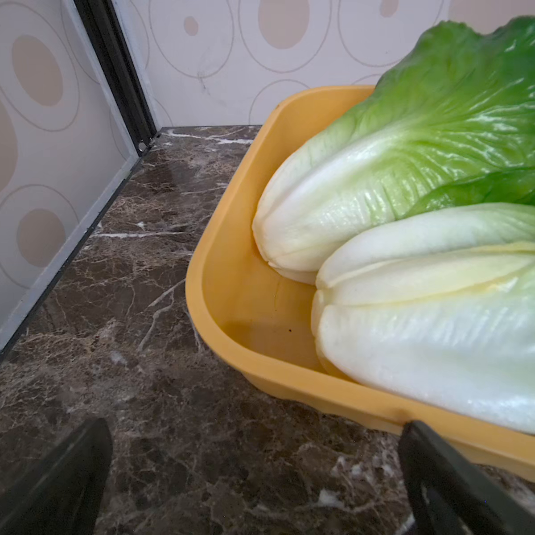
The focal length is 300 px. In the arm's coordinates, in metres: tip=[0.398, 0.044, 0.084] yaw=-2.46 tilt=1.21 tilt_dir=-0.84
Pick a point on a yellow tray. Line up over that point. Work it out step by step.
Yellow tray: at (249, 307)
Going straight down, the gripper lands at: (270, 481)
Gap right in the image ~ -0.011 m
Gap up in the image ~ 0.096 m
Image right, in the arm's axes = (cos(yaw), sin(yaw)) = (cos(-2.46), sin(-2.46)) = (-0.777, -0.630)
Image up, in the arm's axes = (-sin(yaw), cos(yaw)) = (0.630, -0.777)
Move = gap right * image right + gap up * image up = -0.011 * (-0.777, -0.630) + 0.096 * (0.630, -0.777) = (0.069, -0.068) m
New position = tip + move = (0.398, 0.044) + (0.069, -0.068) = (0.467, -0.024) m
Length of the move = sqrt(0.069**2 + (-0.068)**2) = 0.097 m
Lined up before the move (within 0.02 m)? 0.097 >= 0.02, so no
